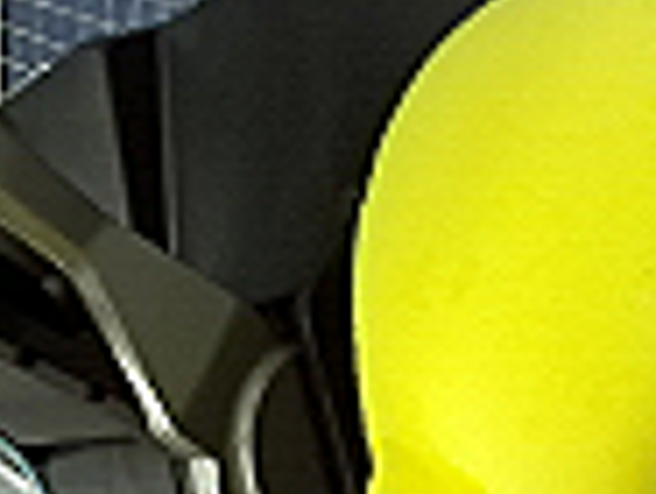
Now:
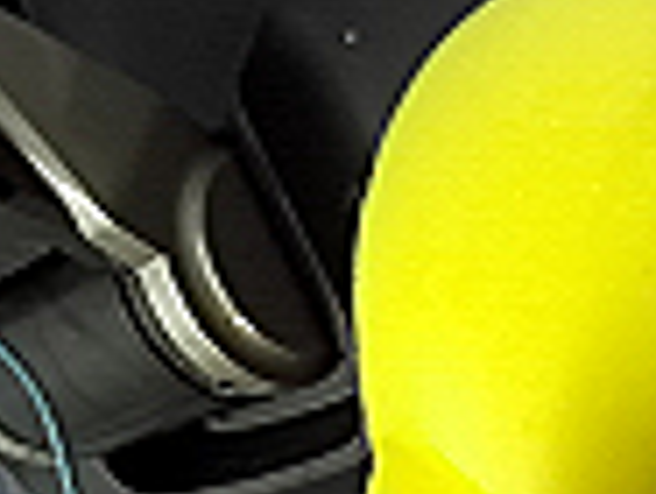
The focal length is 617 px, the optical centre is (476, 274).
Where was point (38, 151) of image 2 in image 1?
[131, 363]
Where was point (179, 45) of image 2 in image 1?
[280, 201]
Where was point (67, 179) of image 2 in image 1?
[148, 390]
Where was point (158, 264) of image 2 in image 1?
[208, 466]
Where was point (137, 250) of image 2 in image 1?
[191, 451]
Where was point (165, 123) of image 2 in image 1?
[242, 325]
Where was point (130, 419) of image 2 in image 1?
out of view
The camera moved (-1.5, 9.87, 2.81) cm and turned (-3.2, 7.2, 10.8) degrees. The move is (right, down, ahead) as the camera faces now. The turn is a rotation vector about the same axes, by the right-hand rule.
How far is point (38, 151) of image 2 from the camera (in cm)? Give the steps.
Match in image 1: (131, 363)
Lens distortion: small
Without the rotation = (131, 363) rotated by (3.2, -7.2, -10.8) degrees = (48, 409)
Parallax in y = 409 - 151 = 258 px
Pixels from centre = 409 - 274 = 135 px
Depth = (focal length * move down - pixels from centre * move ahead) / parallax = (617 * 9.87 - 135 * 2.81) / 258 = (6089.79 - 379.35) / 258 = 5710.44 / 258 = 22.1 cm
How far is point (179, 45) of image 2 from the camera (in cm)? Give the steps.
Match in image 1: (280, 201)
Lens distortion: small
Without the rotation = (280, 201) rotated by (3.2, -7.2, -10.8) degrees = (175, 209)
Parallax in y = 209 - 45 = 164 px
Pixels from centre = 209 - 274 = -65 px
Depth = (focal length * move down - pixels from centre * move ahead) / parallax = (617 * 9.87 - (-65) * 2.81) / 164 = (6089.79 - (-182.65)) / 164 = 6272.44 / 164 = 38.2 cm
